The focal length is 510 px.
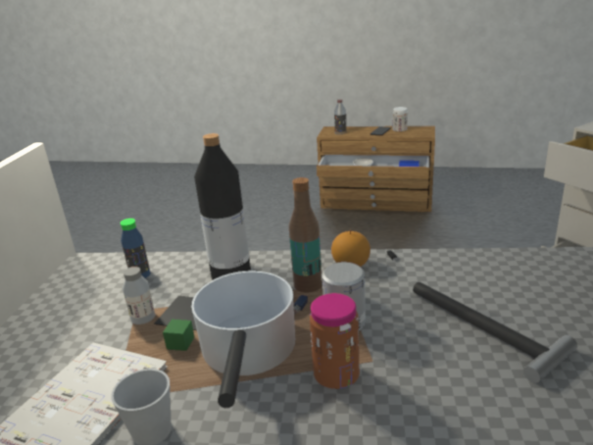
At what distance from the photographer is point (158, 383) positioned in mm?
746

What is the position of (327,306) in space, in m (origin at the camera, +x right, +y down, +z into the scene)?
(0.046, 0.124, 0.759)

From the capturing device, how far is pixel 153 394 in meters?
0.754

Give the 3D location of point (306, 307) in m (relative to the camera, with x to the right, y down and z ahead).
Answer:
(0.019, 0.164, 0.989)

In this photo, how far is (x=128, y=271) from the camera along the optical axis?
0.955 metres

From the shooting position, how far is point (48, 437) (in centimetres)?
73.3

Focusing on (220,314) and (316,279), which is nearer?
(220,314)

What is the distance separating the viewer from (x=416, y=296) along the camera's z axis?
995mm

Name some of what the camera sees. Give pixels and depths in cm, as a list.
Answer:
- bottle (134, 247): 109.0 cm
- cup (140, 394): 75.0 cm

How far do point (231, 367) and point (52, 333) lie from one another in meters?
0.471

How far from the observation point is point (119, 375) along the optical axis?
837mm

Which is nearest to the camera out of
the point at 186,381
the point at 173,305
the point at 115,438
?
the point at 115,438

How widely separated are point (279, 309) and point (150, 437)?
1.053 feet

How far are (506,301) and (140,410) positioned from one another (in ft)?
2.201

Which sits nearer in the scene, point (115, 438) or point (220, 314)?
point (115, 438)

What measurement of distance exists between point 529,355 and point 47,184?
40.98 inches

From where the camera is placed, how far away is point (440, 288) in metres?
1.013

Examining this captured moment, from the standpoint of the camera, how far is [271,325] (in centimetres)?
80.8
